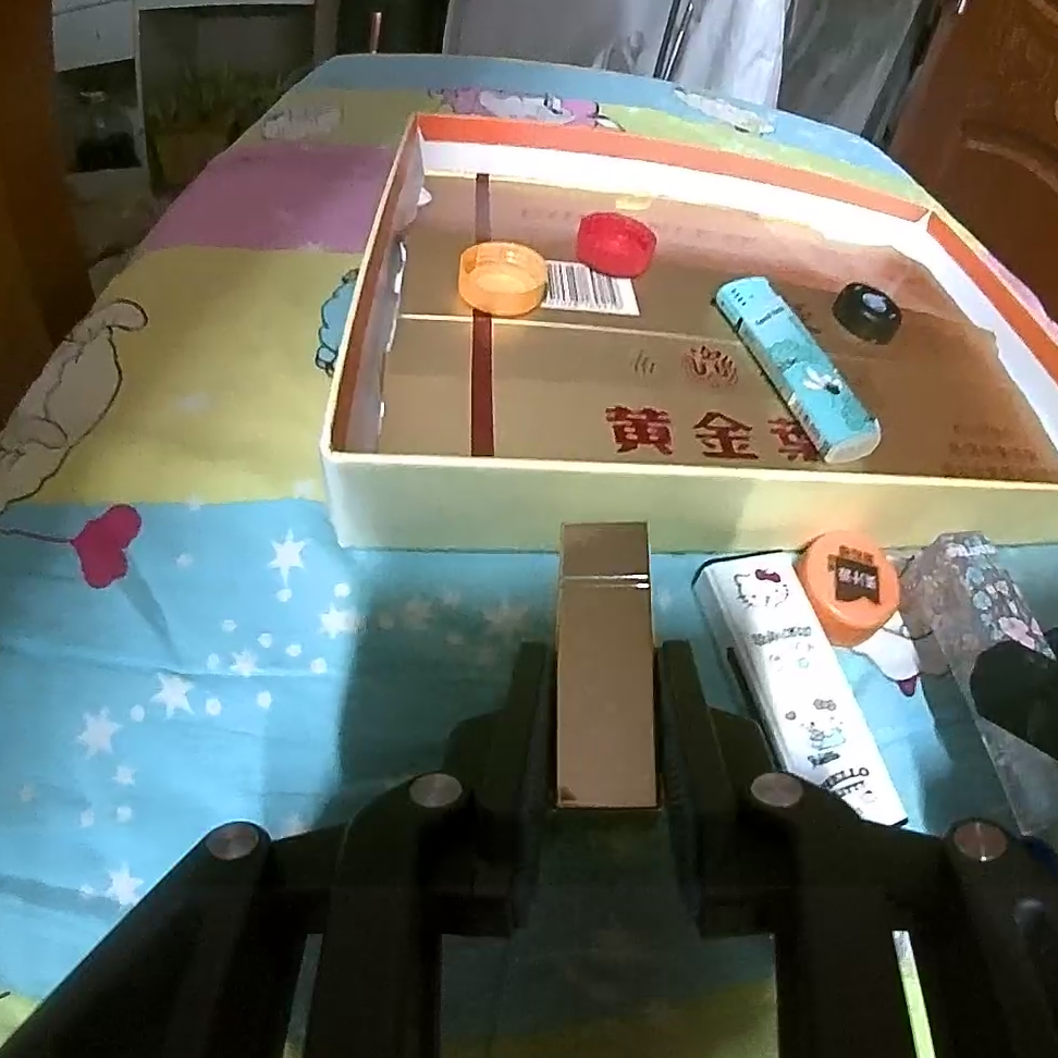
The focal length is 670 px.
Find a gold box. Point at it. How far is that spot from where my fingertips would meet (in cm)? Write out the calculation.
Where the fingertips would meet: pixel (607, 662), depth ≈ 13.1 cm
Gold box: pixel (604, 654), depth ≈ 11.8 cm
Ahead = object depth - fingertip depth = 11.8 - 13.1 = -1.3 cm
Right of the fingertips ≈ 0.0 cm
Down from the fingertips ≈ -0.5 cm
Distance = √(ahead² + right² + down²) = √((-1.3)² + 0.0² + (-0.5)²) = 1.4 cm
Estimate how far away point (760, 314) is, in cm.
23.3
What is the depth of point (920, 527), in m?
0.182
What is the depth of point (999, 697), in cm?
12.7
